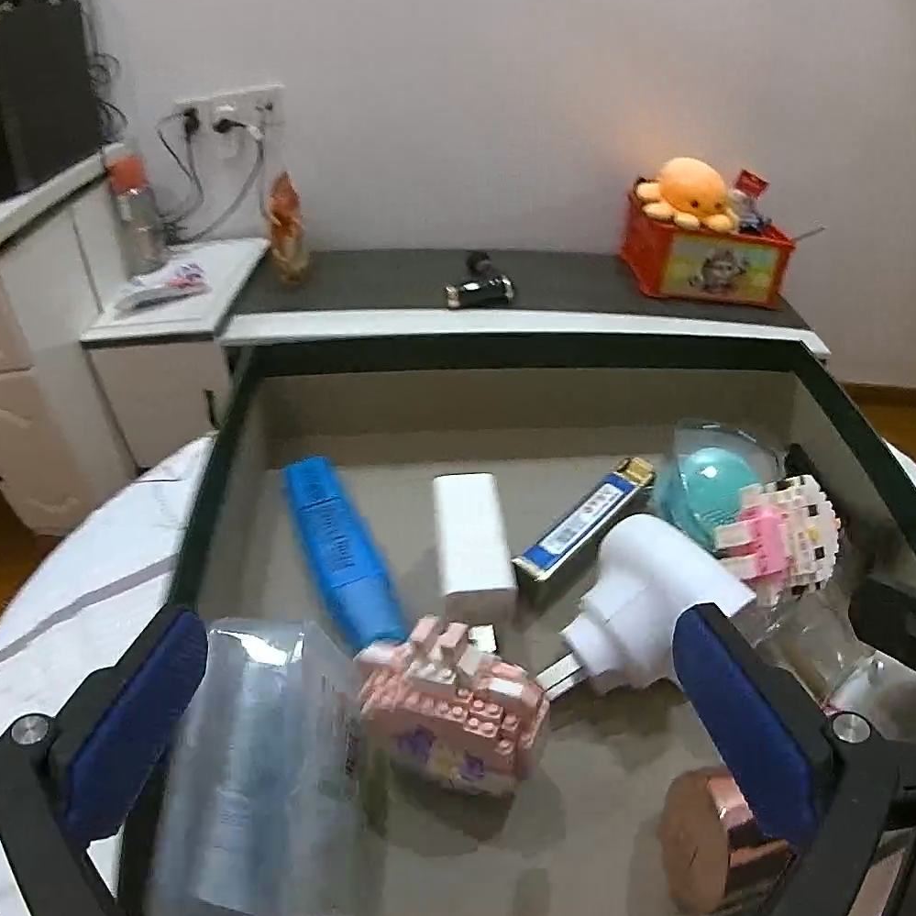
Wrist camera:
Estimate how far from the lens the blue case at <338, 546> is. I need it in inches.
About 8.3 inches from the camera.
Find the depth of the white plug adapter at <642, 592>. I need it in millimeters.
162 millimeters or so.
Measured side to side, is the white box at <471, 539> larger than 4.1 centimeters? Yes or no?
no
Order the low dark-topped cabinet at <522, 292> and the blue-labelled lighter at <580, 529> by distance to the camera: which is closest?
The blue-labelled lighter, by the look of it.
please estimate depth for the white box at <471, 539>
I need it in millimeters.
Approximately 182 millimeters.
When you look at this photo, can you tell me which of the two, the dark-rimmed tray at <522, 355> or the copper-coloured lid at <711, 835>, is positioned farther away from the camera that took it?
the dark-rimmed tray
